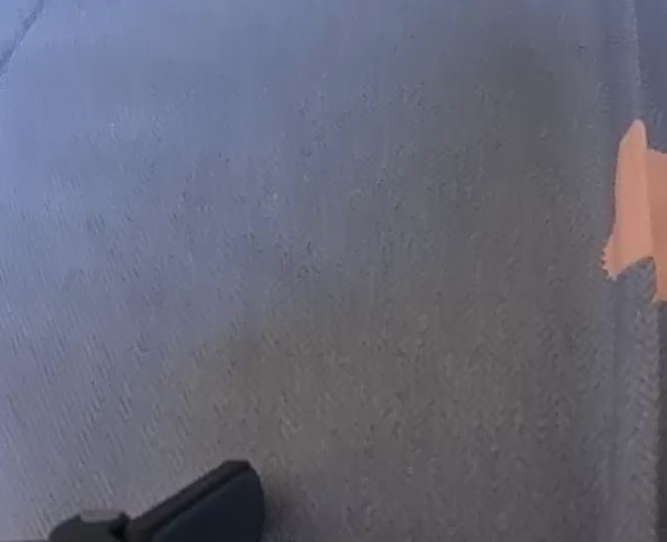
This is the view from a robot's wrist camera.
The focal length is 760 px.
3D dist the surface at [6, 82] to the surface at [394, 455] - 23.4 centimetres
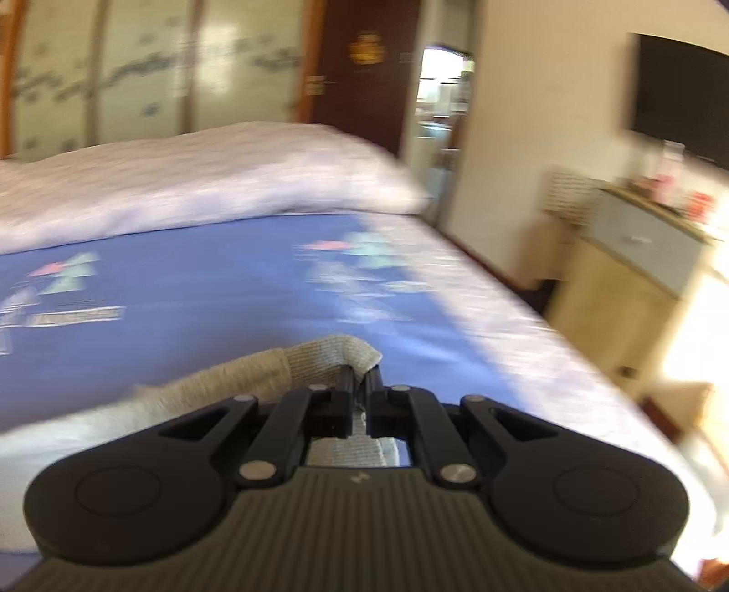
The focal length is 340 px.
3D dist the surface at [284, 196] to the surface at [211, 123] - 136.1 centimetres
